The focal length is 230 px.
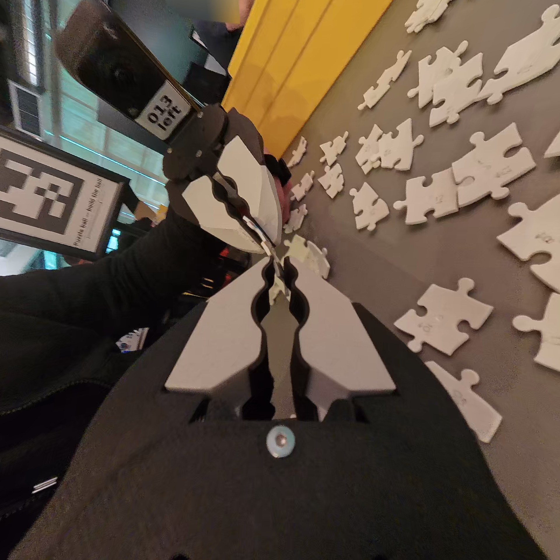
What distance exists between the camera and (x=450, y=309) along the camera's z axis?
10.7cm

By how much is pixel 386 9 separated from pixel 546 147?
0.252 metres

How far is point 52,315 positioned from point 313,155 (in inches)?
15.48

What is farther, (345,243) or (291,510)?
(345,243)

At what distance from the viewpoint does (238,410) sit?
8.1 cm

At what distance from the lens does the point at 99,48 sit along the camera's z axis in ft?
0.445

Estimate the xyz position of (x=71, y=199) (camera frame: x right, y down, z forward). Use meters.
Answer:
(-0.523, -0.202, 0.589)

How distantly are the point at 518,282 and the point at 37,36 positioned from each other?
5.172m

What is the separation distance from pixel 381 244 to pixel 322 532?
14.4 centimetres

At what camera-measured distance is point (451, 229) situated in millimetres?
119

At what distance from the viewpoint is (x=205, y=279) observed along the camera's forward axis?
153.9cm

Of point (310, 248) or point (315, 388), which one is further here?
point (310, 248)

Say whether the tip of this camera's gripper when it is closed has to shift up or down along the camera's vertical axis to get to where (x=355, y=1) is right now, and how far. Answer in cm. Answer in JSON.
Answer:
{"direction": "up", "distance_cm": 25.2}

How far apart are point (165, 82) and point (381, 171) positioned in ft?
0.559

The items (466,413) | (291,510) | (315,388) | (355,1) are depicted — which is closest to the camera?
(291,510)

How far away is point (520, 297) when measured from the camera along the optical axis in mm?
90

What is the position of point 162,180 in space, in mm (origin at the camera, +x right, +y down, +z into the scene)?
(-2241, -1895, 4497)

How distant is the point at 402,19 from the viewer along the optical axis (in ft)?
0.677

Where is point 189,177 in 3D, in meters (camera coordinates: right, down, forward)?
(-0.076, -0.086, 0.197)

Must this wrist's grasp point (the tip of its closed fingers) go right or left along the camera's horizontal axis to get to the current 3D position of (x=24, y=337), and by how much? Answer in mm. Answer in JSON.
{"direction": "left", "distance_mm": 283}

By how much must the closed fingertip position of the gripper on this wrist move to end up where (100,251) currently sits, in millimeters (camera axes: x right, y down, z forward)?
(-470, -59, 460)

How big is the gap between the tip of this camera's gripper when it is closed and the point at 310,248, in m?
0.052

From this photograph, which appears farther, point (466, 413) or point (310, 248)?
point (310, 248)

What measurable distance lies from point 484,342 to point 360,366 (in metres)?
0.064

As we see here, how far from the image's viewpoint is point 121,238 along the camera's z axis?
1188 millimetres

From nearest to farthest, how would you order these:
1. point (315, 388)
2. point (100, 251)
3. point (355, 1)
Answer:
1. point (315, 388)
2. point (355, 1)
3. point (100, 251)

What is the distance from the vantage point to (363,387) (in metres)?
0.064
